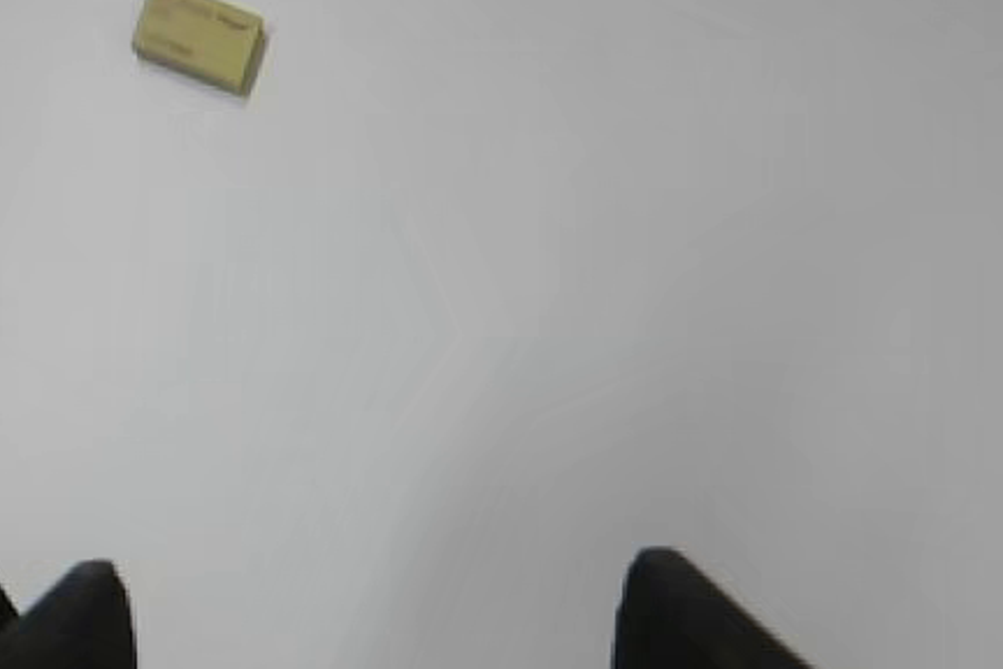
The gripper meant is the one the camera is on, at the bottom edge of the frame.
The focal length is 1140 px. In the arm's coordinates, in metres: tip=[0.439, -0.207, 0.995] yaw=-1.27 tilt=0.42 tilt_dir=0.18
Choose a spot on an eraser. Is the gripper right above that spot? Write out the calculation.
Eraser: at (191, 31)
Going straight down, the gripper lands at: (331, 488)
Offset right in the picture ≈ -0.038 m
Offset up in the picture ≈ 0.127 m
Picture right, in the arm's axes = (cos(yaw), sin(yaw)) = (cos(-1.27), sin(-1.27)) = (0.296, -0.955)
Picture up, in the arm's axes = (-sin(yaw), cos(yaw)) = (0.955, 0.296)
Move = offset right × picture right + offset up × picture up = -0.038 × (0.296, -0.955) + 0.127 × (0.955, 0.296) = (0.110, 0.074) m
Target = tip + move = (0.439, -0.207) + (0.110, 0.074) = (0.549, -0.133) m
Distance to move = √(0.110² + 0.074²) = 0.133 m
Lined up (within 0.02 m)? 0.133 ≥ 0.02, so no
